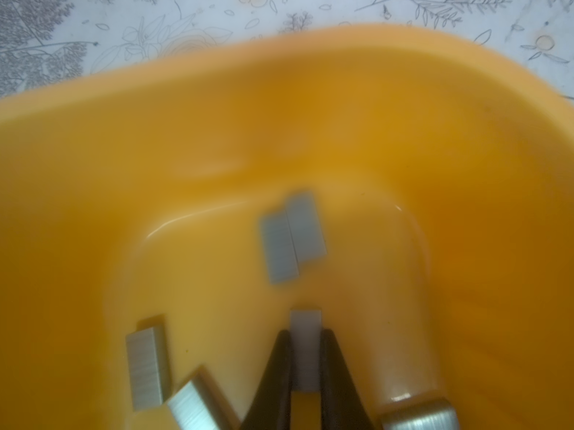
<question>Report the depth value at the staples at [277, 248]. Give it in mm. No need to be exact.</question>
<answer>102</answer>
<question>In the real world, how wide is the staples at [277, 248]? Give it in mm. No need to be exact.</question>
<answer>12</answer>
